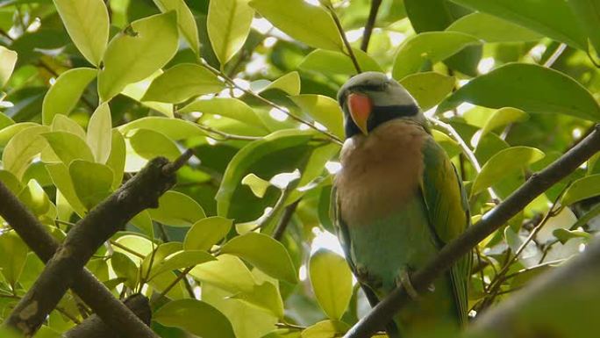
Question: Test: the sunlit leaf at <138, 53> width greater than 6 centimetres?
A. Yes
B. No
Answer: B

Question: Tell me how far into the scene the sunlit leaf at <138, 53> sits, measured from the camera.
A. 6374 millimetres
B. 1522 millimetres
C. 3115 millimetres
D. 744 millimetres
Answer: D

